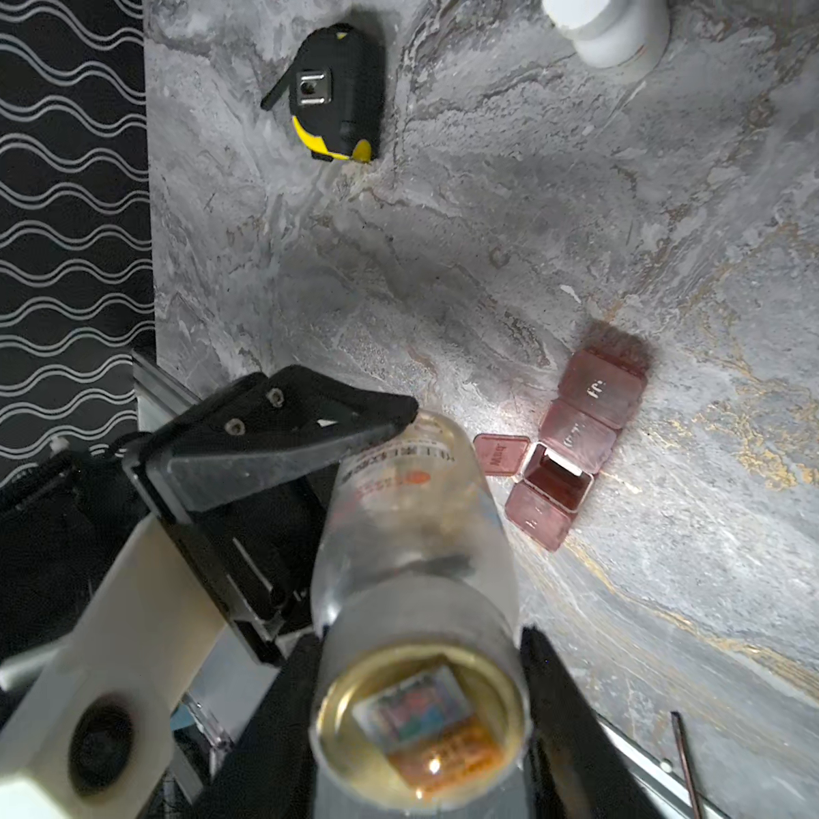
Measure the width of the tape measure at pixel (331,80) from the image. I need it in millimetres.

About 71 mm.

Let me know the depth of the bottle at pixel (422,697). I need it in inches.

About 2.9 in.

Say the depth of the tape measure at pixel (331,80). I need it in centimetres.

About 30.0 cm.

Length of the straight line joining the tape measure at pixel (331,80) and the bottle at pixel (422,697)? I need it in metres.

About 0.334 m.

